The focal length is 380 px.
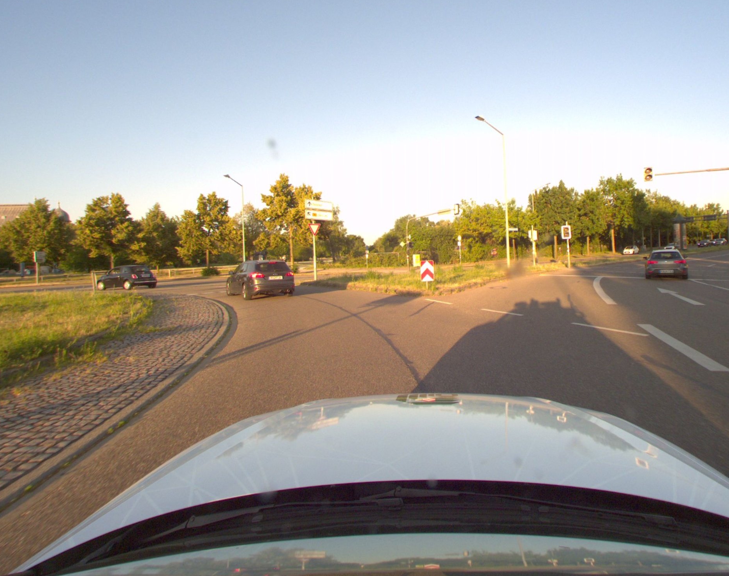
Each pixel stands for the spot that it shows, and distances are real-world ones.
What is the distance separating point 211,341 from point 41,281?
189 ft

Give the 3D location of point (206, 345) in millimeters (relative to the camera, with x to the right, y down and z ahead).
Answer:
(-2626, 928, 7125)

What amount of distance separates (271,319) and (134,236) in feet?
140

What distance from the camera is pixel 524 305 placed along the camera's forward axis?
9932 millimetres

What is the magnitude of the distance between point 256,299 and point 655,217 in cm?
7830

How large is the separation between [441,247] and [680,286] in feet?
117

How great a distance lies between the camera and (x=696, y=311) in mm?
7710

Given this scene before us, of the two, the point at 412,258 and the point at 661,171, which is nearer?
the point at 661,171

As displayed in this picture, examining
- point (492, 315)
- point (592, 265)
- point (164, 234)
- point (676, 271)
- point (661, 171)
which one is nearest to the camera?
point (492, 315)

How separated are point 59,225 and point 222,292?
4619 centimetres

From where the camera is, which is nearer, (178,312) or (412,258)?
(178,312)

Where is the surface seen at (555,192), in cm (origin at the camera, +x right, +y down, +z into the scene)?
(2632, -1286, 4745)

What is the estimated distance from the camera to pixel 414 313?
9.65m

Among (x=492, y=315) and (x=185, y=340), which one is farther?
(x=492, y=315)

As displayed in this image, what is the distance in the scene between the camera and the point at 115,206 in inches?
1761

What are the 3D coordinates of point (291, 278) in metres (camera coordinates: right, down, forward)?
(-2.58, -0.39, 14.66)

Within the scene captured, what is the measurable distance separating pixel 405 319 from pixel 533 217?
4273cm

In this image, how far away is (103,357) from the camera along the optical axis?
648cm

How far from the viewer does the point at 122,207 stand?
45.6 m

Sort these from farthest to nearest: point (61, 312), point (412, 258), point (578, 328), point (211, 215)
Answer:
point (412, 258), point (211, 215), point (61, 312), point (578, 328)

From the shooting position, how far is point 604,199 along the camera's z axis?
5334 cm

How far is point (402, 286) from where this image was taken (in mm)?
15178

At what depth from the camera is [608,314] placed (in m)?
7.97
